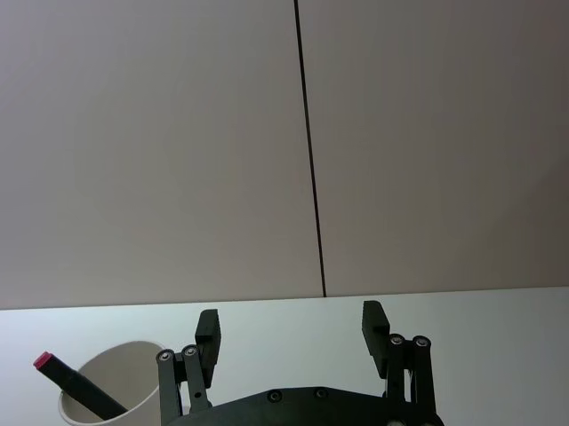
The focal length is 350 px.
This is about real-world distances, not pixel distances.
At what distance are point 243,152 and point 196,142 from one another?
0.064 meters

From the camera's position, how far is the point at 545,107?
38.6cm

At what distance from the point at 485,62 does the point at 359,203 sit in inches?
8.43

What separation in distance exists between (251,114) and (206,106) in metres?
0.058

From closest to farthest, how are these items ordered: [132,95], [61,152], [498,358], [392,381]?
[392,381] < [498,358] < [132,95] < [61,152]

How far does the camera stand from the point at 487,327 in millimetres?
446

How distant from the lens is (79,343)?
513 millimetres

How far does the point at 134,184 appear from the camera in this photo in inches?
19.79

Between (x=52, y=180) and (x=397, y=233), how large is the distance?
1.658 ft

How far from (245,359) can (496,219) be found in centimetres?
37.5

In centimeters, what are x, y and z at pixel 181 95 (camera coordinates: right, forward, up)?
(-12.7, 44.2, 15.0)

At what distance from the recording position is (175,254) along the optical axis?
54.5 cm

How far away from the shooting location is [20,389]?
0.448 m

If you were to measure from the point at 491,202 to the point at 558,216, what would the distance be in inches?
3.35

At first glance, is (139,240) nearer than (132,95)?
No

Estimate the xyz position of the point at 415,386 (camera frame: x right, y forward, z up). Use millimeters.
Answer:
(53, 139, -70)

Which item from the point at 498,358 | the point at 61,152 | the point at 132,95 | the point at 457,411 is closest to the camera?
the point at 457,411

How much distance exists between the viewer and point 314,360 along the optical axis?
0.436 m

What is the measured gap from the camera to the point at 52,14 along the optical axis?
41.7 cm

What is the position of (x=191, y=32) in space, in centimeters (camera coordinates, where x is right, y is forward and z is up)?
(-10.7, 41.0, 21.4)

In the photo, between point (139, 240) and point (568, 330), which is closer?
point (568, 330)

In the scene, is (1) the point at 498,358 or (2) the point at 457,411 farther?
(1) the point at 498,358

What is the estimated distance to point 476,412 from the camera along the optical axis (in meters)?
0.352
